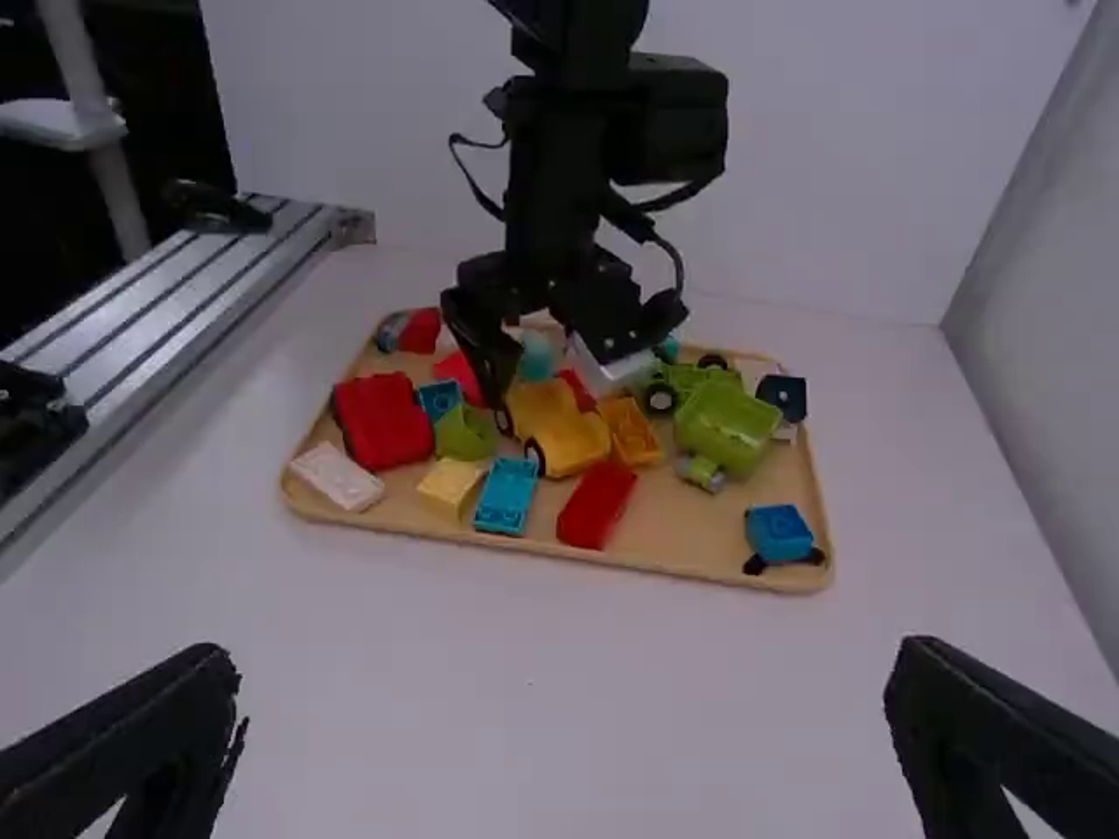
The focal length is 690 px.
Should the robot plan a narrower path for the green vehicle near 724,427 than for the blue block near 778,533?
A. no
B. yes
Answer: A
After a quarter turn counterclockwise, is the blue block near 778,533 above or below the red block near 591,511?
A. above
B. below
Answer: A
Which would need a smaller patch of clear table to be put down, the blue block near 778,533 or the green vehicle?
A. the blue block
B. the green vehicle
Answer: A
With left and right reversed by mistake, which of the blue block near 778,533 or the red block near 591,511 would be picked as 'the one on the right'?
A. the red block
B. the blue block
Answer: A
